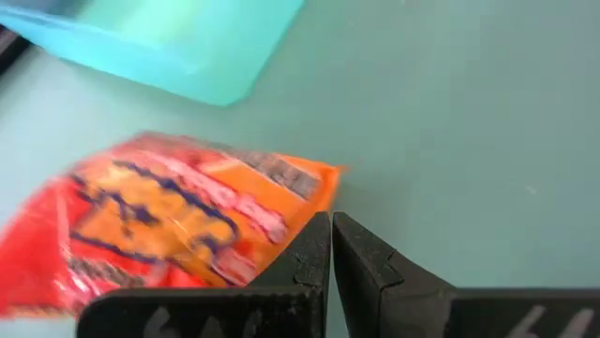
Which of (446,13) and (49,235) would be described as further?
(446,13)

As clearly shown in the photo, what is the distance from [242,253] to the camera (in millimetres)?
123

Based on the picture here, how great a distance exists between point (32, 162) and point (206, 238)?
0.727ft

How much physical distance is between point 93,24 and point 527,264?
1.281ft

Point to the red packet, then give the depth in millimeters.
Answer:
(179, 221), 124 millimeters

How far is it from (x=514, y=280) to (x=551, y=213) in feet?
0.116

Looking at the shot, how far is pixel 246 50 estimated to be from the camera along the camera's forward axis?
7.47 inches

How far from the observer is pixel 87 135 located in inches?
9.42

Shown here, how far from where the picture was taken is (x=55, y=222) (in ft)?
0.412

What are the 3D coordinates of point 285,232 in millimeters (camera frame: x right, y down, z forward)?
(-7, 26, 132)

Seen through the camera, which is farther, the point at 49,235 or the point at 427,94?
the point at 427,94

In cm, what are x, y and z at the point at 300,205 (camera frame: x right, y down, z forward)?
(-0.1, 1.5, 13.8)

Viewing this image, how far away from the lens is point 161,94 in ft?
0.766

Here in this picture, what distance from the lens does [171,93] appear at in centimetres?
23.1

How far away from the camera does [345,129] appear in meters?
0.180

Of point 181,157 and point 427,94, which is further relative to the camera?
point 427,94

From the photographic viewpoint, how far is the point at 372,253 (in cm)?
7.2

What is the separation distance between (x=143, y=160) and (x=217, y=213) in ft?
0.149
